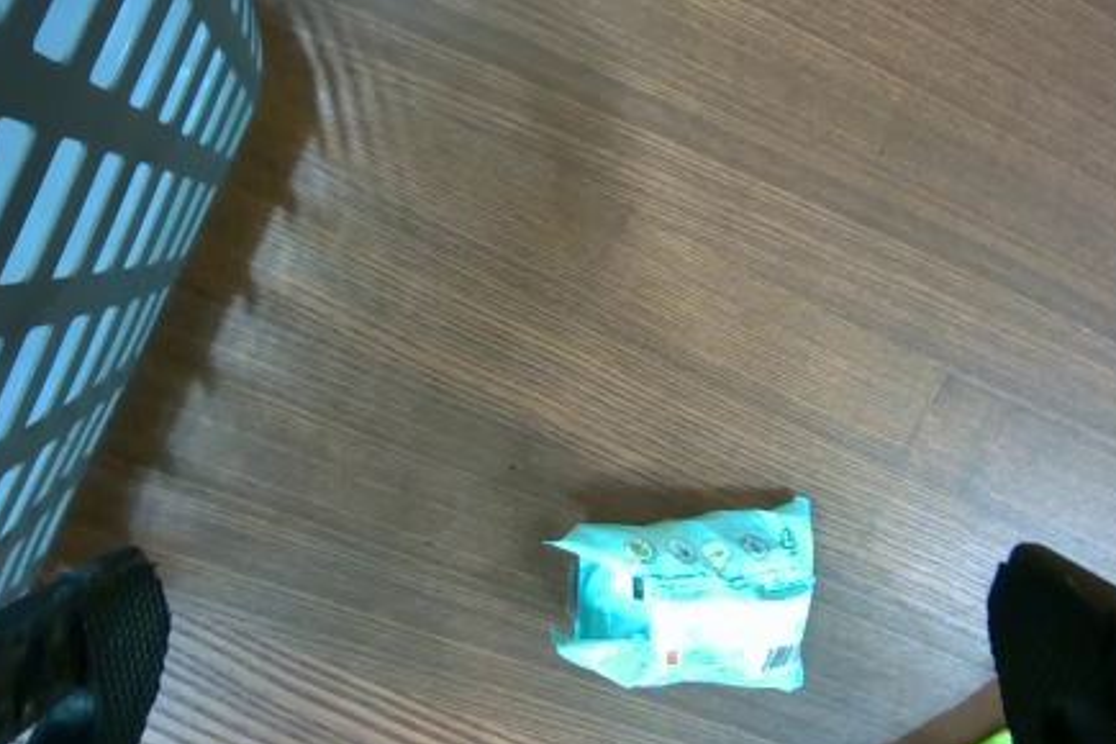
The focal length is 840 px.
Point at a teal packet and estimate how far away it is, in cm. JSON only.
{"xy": [688, 593], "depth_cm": 31.5}
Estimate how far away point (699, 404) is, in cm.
35.7
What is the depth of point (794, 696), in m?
0.37
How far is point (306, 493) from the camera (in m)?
0.33
